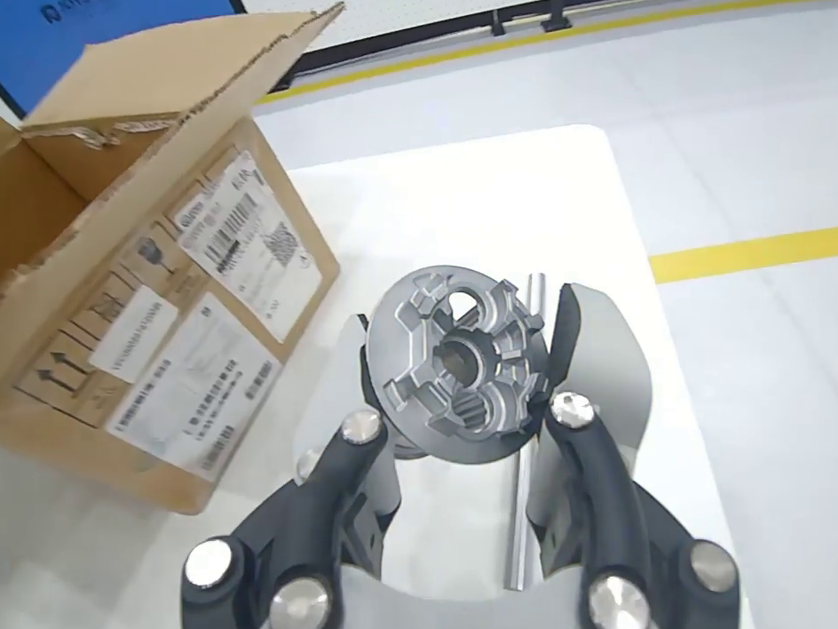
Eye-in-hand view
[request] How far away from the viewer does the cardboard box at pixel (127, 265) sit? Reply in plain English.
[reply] It's 22.7 centimeters away.
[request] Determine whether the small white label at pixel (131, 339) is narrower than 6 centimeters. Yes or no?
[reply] Yes.
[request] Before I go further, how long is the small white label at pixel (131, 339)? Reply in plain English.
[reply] 4.8 centimeters.
